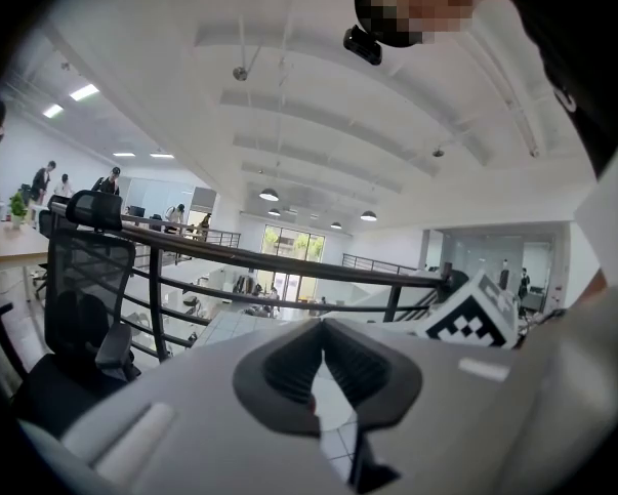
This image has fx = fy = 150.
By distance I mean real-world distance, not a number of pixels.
* **the spot at <250, 149> → the spot at <259, 276> length:** 476 cm.
* **the spot at <191, 188> z distance from camera:** 423 cm.
* **camera range gap the spot at <250, 149> over the spot at <294, 118>:** 105 cm.
